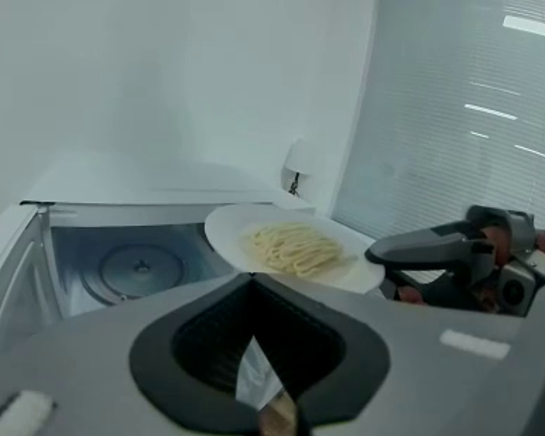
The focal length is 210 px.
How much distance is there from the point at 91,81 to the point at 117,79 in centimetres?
7.5

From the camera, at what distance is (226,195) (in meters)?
0.344

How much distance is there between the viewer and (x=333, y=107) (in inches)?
41.40

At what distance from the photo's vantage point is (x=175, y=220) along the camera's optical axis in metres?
0.271

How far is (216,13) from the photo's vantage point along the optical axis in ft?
1.662

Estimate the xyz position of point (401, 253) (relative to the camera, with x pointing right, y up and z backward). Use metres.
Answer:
(0.100, -0.030, -0.156)

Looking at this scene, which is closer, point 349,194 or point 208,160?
point 208,160

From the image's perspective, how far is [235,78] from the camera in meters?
0.691

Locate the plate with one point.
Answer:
(294,247)

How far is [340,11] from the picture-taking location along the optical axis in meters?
0.876

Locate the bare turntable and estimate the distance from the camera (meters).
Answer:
[134, 271], 0.392 meters

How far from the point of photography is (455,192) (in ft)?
2.622

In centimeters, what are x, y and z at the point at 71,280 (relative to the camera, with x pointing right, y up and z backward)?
(-35.6, -13.1, -29.7)

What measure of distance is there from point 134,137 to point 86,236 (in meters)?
0.320

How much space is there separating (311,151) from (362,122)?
12.52 inches

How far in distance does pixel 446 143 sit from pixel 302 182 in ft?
2.510

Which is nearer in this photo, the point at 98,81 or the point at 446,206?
the point at 98,81

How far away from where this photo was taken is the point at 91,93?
38.2 centimetres

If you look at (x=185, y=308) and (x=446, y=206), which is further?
(x=446, y=206)
